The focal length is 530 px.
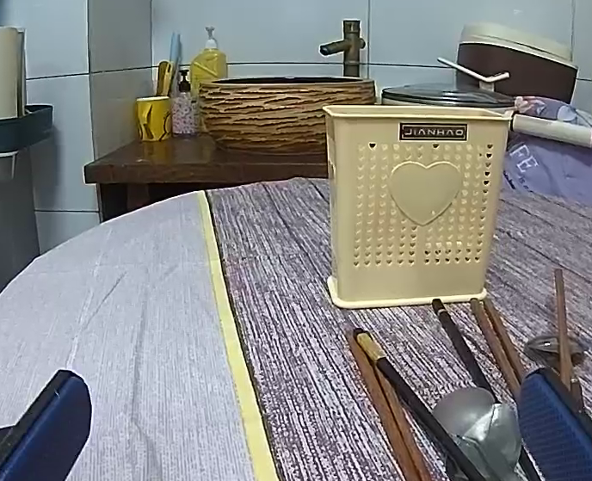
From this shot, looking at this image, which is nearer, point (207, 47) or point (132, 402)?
point (132, 402)

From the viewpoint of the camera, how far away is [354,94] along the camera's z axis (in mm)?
1019

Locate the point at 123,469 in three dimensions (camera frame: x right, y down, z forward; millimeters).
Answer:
(-89, 119, 246)

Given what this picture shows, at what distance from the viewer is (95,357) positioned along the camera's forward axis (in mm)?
347

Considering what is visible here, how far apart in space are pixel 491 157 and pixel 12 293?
0.433 meters

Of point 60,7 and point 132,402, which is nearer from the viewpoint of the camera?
point 132,402

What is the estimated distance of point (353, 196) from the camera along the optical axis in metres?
0.393

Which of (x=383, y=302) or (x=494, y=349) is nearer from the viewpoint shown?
(x=494, y=349)

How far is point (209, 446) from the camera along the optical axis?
268 mm

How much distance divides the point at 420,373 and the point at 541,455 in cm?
24.2

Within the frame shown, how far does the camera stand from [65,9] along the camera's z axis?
954 millimetres

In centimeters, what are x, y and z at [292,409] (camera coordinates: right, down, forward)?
(-0.2, 9.9, 30.2)

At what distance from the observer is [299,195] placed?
2.408 ft

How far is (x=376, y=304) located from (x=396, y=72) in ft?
3.528

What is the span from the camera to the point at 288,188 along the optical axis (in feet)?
2.512

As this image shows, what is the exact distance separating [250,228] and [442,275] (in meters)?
0.258

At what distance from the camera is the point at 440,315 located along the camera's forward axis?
1.306ft
